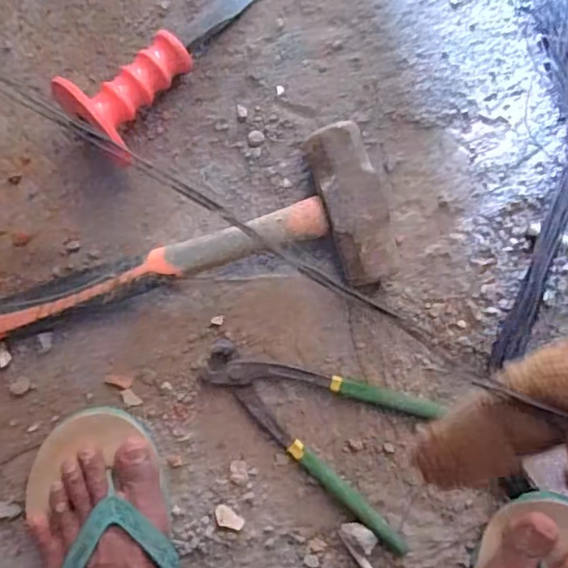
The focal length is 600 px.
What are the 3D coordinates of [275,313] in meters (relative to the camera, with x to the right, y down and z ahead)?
(-0.007, 0.024, 0.484)

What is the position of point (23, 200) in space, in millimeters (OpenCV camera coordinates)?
(-207, -67, 470)

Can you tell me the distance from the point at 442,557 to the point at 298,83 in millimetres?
398

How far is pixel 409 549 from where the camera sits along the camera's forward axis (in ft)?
1.619

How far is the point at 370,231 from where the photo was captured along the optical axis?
446 millimetres

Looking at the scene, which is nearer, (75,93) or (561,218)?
(75,93)

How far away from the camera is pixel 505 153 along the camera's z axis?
0.489 metres

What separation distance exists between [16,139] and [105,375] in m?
0.200

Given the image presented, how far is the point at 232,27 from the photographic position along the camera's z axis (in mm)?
471

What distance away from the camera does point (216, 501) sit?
48.8 centimetres

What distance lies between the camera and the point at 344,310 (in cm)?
48.6

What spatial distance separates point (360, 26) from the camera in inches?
18.70

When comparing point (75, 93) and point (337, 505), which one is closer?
point (75, 93)

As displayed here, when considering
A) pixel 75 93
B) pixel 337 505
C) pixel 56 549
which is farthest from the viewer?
pixel 337 505

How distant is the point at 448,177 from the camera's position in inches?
19.19

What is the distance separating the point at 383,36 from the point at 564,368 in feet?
1.260

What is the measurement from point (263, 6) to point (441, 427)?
399 mm

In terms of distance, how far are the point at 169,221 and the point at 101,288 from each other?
0.253 feet

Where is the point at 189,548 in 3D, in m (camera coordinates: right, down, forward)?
(-0.077, 0.215, 0.483)

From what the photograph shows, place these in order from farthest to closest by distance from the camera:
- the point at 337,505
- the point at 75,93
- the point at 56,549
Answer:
the point at 337,505 → the point at 56,549 → the point at 75,93

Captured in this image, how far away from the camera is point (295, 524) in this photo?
49.2cm

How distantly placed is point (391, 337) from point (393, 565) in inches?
7.40
